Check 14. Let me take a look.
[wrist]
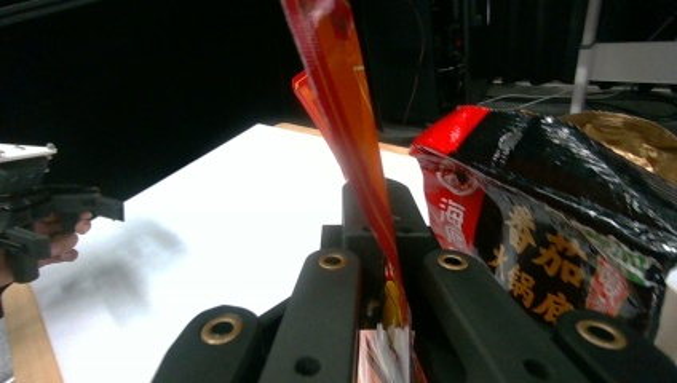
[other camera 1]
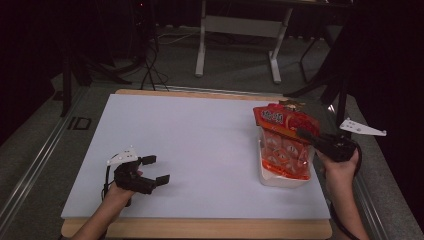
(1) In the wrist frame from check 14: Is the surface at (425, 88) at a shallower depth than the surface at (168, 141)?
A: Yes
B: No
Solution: B: No
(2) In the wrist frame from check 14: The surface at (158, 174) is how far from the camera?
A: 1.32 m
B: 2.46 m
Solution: A: 1.32 m
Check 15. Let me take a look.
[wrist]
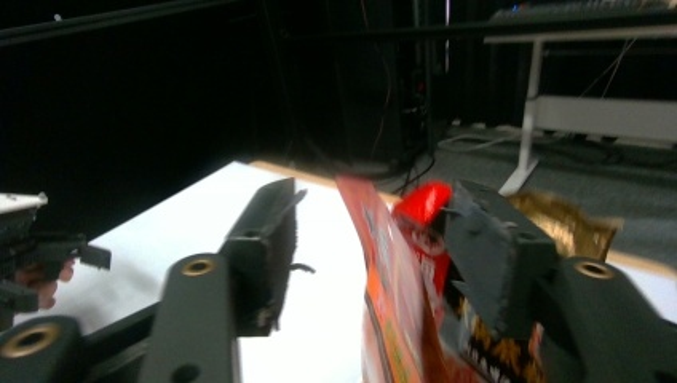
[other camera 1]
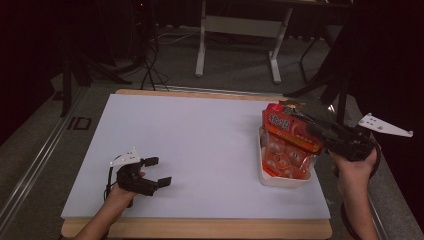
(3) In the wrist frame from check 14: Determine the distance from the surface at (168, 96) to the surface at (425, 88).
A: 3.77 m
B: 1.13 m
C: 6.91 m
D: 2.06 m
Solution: B: 1.13 m
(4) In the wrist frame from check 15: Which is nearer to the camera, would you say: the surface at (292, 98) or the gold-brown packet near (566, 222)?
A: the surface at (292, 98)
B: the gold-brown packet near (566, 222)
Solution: B: the gold-brown packet near (566, 222)
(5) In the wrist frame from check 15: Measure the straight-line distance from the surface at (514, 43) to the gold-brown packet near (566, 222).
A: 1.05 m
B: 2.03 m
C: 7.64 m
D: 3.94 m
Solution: B: 2.03 m
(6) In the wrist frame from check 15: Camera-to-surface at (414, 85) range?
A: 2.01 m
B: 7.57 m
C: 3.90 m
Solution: A: 2.01 m
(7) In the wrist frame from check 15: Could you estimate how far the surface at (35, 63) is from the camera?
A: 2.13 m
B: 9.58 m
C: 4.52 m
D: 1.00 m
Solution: D: 1.00 m
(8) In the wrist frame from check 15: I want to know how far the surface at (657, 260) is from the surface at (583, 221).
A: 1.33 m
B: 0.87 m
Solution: A: 1.33 m
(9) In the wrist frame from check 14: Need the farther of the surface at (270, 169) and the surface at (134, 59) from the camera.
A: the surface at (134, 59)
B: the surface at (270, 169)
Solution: A: the surface at (134, 59)
